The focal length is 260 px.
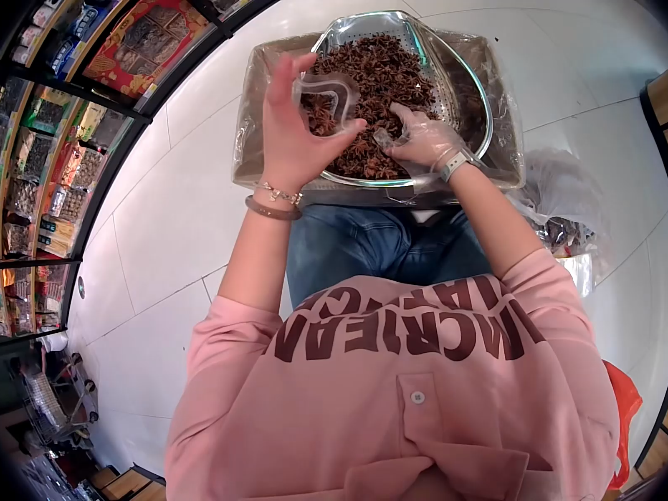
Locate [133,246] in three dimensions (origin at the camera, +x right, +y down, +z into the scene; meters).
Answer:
(-0.975, -0.016, 0.970)

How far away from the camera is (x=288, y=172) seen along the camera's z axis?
0.237 meters

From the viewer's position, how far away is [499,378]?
15.8 cm

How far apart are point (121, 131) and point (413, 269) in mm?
1392

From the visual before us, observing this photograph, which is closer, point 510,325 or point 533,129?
point 510,325

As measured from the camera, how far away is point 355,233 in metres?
0.539

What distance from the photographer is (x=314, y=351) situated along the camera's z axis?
0.698 ft

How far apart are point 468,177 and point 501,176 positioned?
0.168 metres

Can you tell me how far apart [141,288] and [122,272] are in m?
0.212

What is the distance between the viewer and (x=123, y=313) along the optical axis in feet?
3.269

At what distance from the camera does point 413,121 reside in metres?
0.337

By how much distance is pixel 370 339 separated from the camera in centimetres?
20.8

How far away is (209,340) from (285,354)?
3.83 inches

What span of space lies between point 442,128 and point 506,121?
0.489 ft

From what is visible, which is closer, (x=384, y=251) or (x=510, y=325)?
(x=510, y=325)

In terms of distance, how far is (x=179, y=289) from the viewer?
35.34 inches

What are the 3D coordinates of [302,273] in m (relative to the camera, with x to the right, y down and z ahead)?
(-0.065, 0.047, 0.527)

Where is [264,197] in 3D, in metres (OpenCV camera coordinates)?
(-0.072, -0.054, 0.256)

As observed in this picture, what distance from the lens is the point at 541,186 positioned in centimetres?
45.2

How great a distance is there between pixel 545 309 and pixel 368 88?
1.426 feet
